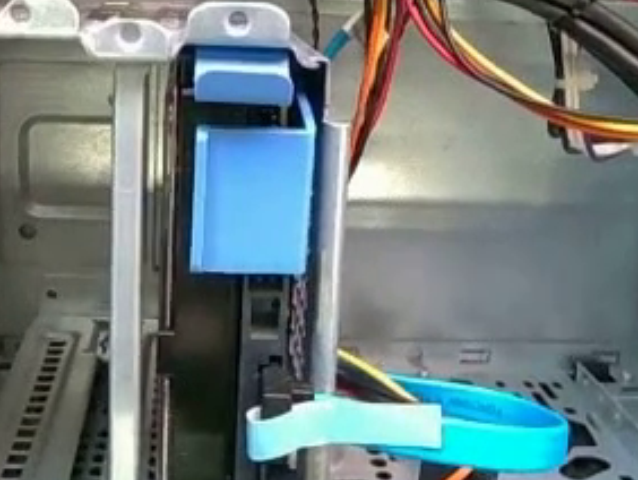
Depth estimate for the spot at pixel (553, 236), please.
13.5 inches.
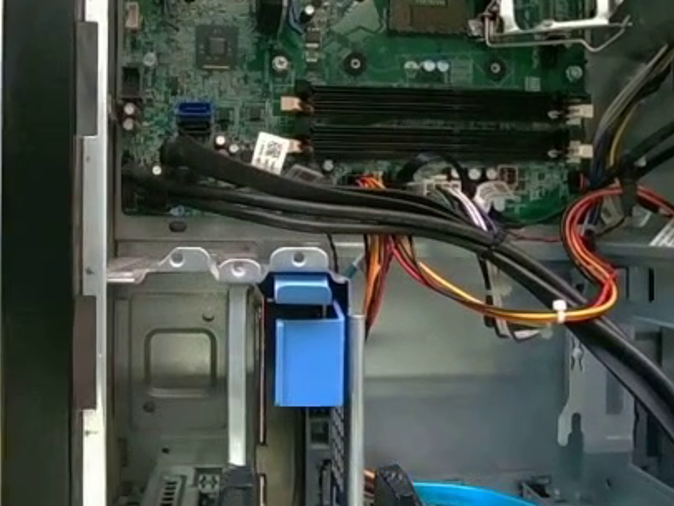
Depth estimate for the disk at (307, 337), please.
7.8 inches.
